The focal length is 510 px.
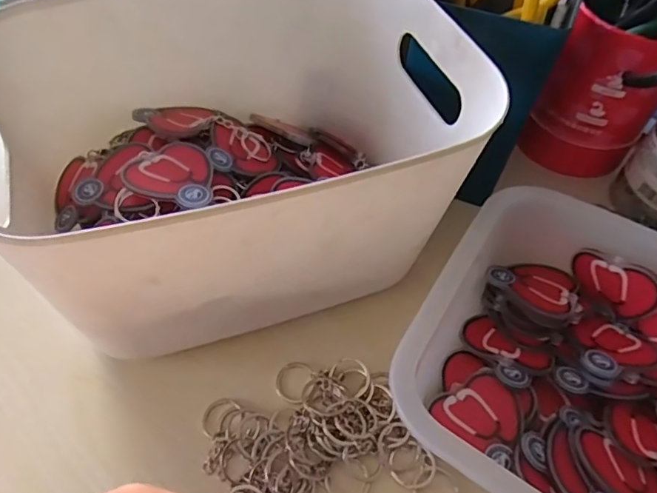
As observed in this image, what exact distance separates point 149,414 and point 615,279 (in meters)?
0.289

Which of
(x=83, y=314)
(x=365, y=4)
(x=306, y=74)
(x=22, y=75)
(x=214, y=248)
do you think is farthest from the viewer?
(x=306, y=74)

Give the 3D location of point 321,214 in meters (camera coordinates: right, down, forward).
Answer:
(-0.004, -0.014, 0.223)

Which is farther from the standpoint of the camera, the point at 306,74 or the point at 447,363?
the point at 306,74

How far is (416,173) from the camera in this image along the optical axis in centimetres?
22.9

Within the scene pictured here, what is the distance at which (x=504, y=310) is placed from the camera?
1.092ft

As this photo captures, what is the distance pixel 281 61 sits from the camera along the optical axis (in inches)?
14.27

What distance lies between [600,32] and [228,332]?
0.308 metres

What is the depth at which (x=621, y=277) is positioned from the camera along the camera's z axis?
1.051 ft

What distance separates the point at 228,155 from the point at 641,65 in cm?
27.1

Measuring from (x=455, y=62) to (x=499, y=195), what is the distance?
0.302 ft

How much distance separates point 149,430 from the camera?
290 mm

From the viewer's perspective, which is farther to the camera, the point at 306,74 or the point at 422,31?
the point at 306,74

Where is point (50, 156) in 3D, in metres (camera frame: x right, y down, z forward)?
(-0.182, -0.059, 0.319)

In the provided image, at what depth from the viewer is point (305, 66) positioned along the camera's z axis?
0.368 meters

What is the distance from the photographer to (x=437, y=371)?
1.012 ft

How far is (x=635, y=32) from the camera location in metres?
0.339

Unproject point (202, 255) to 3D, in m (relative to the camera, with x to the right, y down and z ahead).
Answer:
(-0.055, 0.004, 0.219)

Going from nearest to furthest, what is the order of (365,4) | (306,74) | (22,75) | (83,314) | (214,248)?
1. (214,248)
2. (83,314)
3. (22,75)
4. (365,4)
5. (306,74)

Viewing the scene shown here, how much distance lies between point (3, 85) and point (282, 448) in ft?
0.838

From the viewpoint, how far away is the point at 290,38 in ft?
1.149

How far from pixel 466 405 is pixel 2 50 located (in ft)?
1.054

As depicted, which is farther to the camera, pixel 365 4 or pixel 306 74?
pixel 306 74
